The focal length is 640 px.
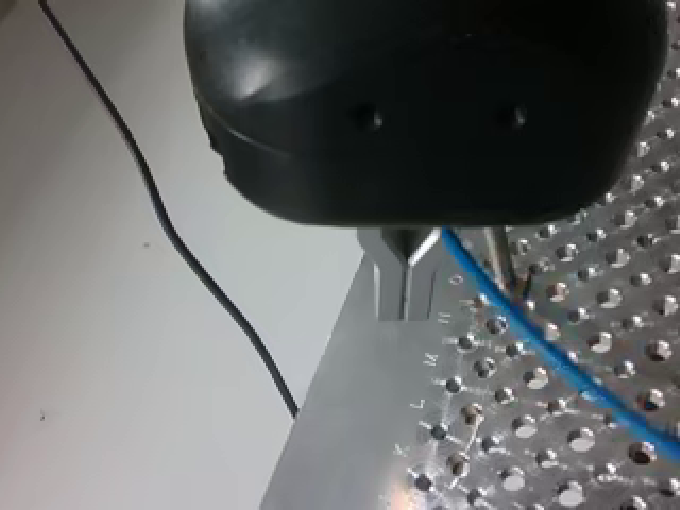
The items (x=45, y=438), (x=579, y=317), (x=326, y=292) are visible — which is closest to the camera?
(x=579, y=317)

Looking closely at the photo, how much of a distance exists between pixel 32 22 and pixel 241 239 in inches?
56.56

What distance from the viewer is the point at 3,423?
1.204 metres

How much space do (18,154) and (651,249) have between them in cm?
176.8

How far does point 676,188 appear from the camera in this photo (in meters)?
0.276

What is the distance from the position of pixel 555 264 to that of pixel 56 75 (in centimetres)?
191.8

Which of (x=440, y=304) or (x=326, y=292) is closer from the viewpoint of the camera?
(x=440, y=304)

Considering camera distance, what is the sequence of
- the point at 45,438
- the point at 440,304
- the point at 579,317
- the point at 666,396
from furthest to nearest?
the point at 45,438, the point at 440,304, the point at 579,317, the point at 666,396

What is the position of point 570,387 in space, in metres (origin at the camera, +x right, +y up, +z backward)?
(0.087, -0.050, -0.241)

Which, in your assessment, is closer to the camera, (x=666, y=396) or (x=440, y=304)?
(x=666, y=396)

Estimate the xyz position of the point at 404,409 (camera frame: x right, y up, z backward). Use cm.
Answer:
(2.6, -6.2, -25.7)

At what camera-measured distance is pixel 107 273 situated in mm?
1336

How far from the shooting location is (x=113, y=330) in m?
1.237

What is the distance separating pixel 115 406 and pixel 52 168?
75.7cm

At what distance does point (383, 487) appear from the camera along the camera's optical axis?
0.242 meters

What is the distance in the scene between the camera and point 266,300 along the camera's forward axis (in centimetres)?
110.3

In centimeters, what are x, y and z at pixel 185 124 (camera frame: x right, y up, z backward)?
(-35.0, 29.6, -148.9)

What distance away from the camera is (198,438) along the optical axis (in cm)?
102.8

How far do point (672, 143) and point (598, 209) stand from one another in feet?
0.154

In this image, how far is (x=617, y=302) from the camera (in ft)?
0.839

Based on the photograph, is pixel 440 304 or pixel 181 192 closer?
pixel 440 304

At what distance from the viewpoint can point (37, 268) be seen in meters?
1.421

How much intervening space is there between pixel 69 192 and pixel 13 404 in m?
0.536
